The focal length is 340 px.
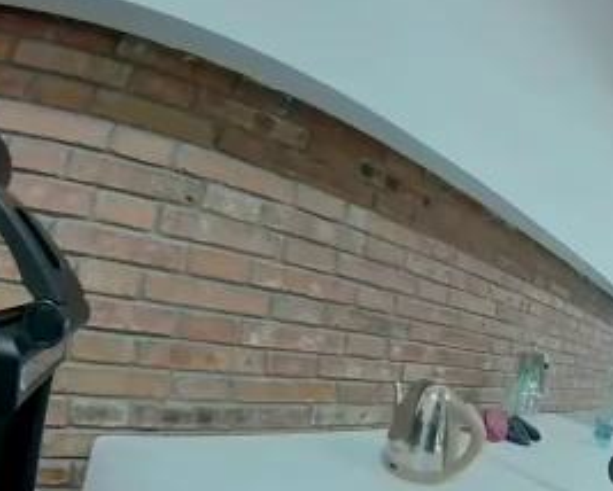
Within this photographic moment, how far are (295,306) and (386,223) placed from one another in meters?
0.31

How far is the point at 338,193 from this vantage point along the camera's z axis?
2.719ft

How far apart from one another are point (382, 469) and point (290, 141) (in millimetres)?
707

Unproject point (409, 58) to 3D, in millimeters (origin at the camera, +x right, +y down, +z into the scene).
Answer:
(195, -425, 754)

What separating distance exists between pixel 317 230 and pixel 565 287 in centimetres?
116.2

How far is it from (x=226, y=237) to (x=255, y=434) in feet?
1.35

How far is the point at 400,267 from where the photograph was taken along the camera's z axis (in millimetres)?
882

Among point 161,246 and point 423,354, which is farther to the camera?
point 423,354

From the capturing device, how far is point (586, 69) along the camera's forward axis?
1109mm

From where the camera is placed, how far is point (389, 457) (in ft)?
1.88

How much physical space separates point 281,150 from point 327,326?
0.39 meters

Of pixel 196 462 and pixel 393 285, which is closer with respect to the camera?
pixel 196 462

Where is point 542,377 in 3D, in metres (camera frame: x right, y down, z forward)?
(0.689, 0.374, 0.811)

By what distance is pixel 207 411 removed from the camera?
26.83 inches

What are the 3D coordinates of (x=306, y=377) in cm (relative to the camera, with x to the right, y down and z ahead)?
(-1.2, 29.0, 76.4)

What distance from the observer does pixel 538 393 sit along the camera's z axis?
83.0 cm

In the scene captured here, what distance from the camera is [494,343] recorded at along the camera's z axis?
1014mm

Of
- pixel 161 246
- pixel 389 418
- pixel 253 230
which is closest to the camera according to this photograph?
pixel 161 246

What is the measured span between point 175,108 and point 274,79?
0.622ft

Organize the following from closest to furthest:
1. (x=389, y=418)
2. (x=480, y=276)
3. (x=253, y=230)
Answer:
1. (x=253, y=230)
2. (x=389, y=418)
3. (x=480, y=276)

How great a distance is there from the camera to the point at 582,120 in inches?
42.16

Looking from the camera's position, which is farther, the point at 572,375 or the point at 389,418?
the point at 572,375

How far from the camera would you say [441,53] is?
792 mm
